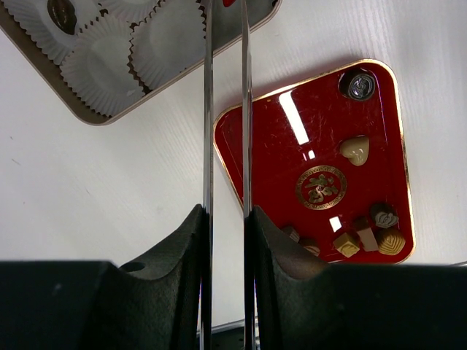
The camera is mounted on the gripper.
If the dark chocolate @ x=62, y=13 were nudged slightly to the left from the camera's view, would the dark chocolate @ x=62, y=13 and the tan heart @ x=355, y=150 end up closer together or further apart? -> further apart
If the wrist rolled 180 degrees so the camera is upside down, would the tan heart @ x=355, y=150 show up to the right or left of the dark chocolate @ x=62, y=13? -> left
Pulling a blind down over this picture from the top, which disappears first: the dark chocolate @ x=62, y=13 or the tan heart @ x=355, y=150? -> the dark chocolate
